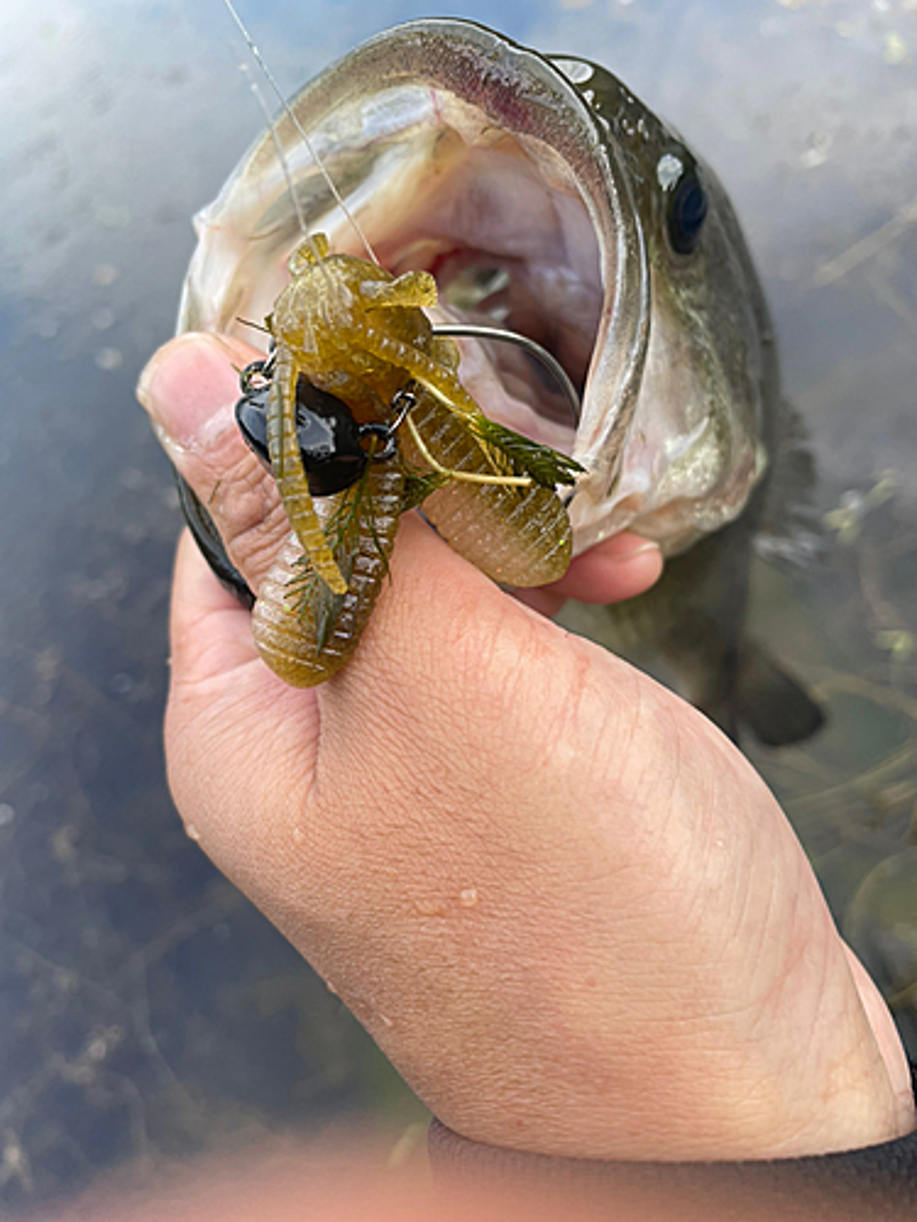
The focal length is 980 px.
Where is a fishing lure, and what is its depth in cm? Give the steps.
Location: (350, 475)
Edge pixels: (321, 235), (346, 661)
Apparent span = sqrt((346 - 321)^2 + (661 - 235)^2) = 427 px
Physical span ≈ 6.7 cm
Distance from the camera = focal length * physical span / apparent span = 980 * 6.7 / 427 = 15.4 cm
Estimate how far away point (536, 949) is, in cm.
17.9
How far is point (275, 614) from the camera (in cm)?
16.4
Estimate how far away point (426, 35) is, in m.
0.195
